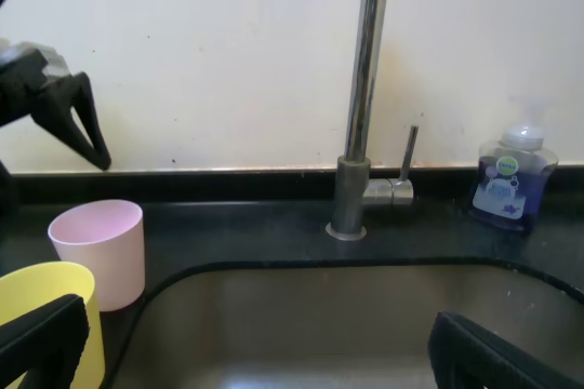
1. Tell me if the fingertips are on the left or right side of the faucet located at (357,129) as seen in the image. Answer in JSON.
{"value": "left"}
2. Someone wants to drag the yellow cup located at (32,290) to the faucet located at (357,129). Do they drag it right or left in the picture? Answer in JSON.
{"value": "right"}
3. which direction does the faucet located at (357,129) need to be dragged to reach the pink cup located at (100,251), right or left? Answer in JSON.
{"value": "left"}
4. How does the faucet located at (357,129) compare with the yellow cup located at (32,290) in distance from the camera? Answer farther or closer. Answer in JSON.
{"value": "farther"}
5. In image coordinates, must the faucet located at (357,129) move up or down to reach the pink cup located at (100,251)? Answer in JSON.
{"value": "down"}
